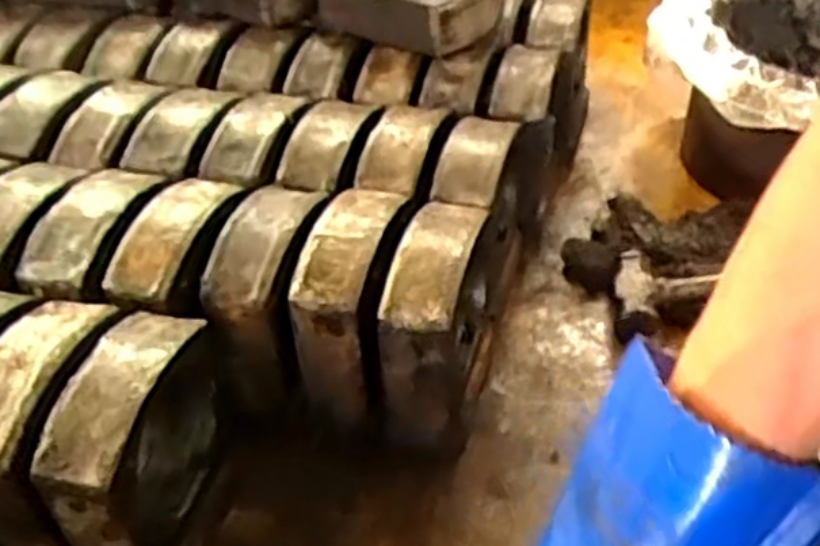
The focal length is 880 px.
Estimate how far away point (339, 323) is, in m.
0.769
